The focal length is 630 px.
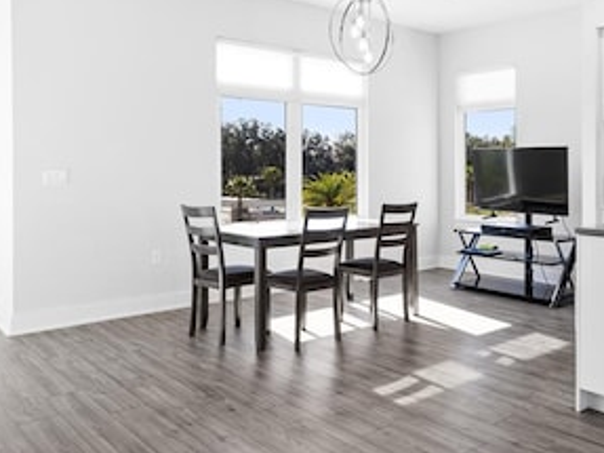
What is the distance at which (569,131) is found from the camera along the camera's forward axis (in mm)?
6148

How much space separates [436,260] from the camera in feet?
25.4

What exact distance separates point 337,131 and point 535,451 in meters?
4.90

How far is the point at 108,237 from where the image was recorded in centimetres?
557

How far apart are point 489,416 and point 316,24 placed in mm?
4736

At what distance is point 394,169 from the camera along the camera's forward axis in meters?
7.40

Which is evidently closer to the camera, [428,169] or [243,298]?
[243,298]

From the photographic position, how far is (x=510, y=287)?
6175 mm

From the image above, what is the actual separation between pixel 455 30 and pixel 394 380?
506cm

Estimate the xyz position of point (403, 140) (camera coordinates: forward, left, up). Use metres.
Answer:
(7.44, -1.23, 1.04)

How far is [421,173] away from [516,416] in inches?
191

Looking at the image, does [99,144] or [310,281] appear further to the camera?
[99,144]

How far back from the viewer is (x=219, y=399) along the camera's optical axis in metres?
3.56

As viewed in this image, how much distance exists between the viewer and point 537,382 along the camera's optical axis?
3.53 m

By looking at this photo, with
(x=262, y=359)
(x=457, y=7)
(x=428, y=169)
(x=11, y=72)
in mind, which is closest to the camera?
(x=262, y=359)

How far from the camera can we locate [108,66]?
17.9 feet

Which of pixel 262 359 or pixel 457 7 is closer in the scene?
pixel 262 359

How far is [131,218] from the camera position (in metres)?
5.67

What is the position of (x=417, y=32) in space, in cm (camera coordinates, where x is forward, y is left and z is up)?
(745, -142, 237)

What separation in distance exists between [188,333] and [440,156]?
13.5ft

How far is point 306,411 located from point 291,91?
4.06 metres

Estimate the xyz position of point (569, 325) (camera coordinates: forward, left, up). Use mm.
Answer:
(4715, -2089, -774)

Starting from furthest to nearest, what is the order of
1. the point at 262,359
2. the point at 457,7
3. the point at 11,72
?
the point at 457,7 > the point at 11,72 > the point at 262,359
